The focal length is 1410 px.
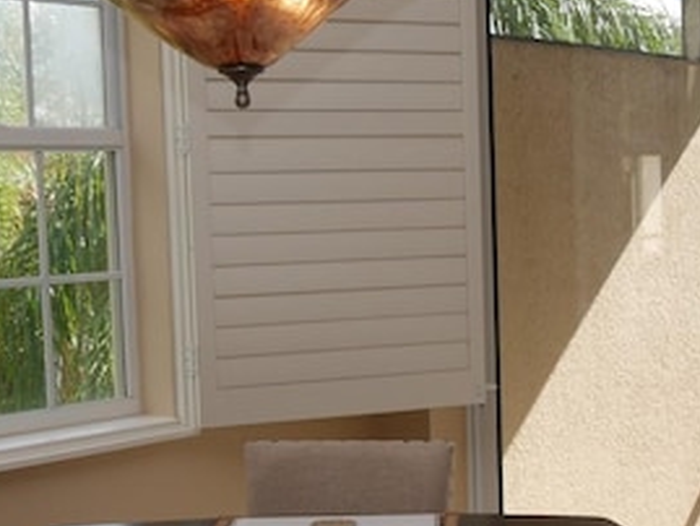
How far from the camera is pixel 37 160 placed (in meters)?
3.33

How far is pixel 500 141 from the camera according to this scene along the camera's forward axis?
3883mm

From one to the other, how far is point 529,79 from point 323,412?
106cm

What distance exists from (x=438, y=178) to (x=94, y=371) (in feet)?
3.25

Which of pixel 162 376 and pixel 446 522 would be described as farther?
pixel 162 376

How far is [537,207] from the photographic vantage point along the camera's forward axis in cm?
382

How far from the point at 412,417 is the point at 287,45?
207 centimetres

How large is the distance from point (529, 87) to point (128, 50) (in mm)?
1069

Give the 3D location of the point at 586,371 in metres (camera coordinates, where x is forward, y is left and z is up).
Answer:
(3.72, -0.63, -0.29)

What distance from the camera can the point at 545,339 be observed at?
151 inches

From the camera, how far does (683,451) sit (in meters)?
3.50

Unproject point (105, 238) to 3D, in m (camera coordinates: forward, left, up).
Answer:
(3.49, 0.60, 0.06)

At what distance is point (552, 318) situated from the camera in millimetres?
3796

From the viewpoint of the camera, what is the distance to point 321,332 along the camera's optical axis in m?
3.52

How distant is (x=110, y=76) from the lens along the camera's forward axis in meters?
3.49

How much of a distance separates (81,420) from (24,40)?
2.95ft

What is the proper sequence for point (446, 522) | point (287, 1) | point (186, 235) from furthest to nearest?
1. point (186, 235)
2. point (446, 522)
3. point (287, 1)

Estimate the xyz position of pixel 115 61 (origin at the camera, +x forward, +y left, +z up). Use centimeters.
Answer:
(350, 57, 49)

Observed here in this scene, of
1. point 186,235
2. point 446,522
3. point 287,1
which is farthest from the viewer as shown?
point 186,235

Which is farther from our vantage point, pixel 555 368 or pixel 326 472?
pixel 555 368

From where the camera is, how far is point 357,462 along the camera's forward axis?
298cm

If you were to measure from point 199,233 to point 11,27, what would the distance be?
0.63 metres

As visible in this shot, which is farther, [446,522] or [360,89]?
[360,89]
